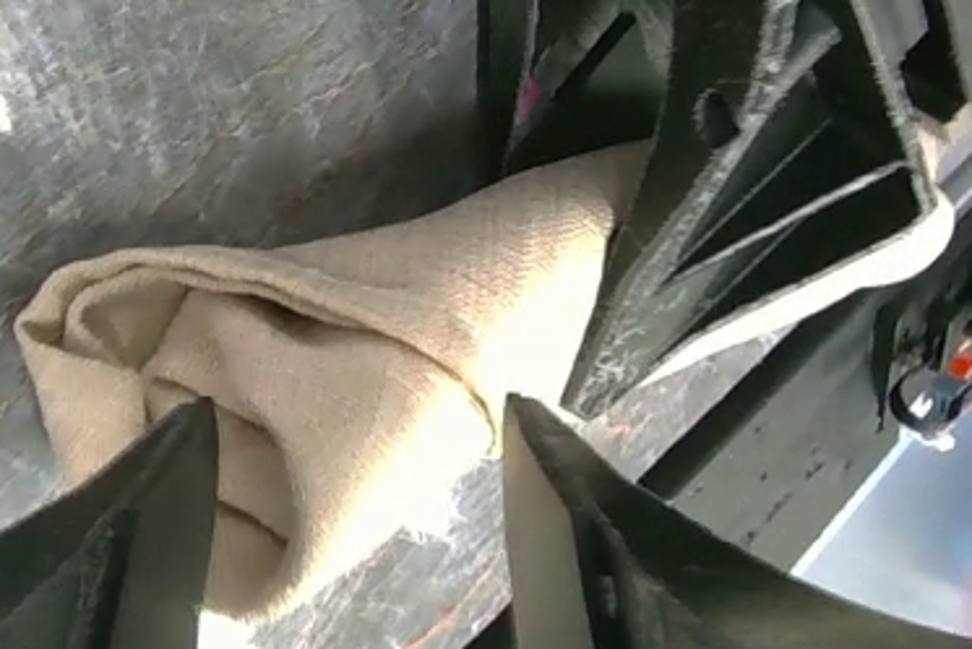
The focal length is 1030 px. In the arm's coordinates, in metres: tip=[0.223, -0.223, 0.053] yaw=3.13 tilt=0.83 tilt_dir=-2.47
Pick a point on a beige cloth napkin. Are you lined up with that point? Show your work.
Beige cloth napkin: pixel (358, 358)
Spot straight below the gripper: (267, 371)
Gap right in the picture ~ 0.011 m
Gap up in the picture ~ 0.002 m
Picture right, in the arm's axes = (cos(yaw), sin(yaw)) = (cos(3.13), sin(3.13)) = (-1.000, 0.012)
Picture up, in the arm's axes = (-sin(yaw), cos(yaw)) = (-0.012, -1.000)
Move = gap right * picture right + gap up * picture up = 0.011 * (-1.000, 0.012) + 0.002 * (-0.012, -1.000) = (-0.011, -0.002) m
New position = tip + move = (0.223, -0.223) + (-0.011, -0.002) = (0.212, -0.225) m
Length of the move = sqrt((-0.011)**2 + (-0.002)**2) = 0.011 m
Lined up (within 0.02 m)? 0.011 < 0.02, so yes
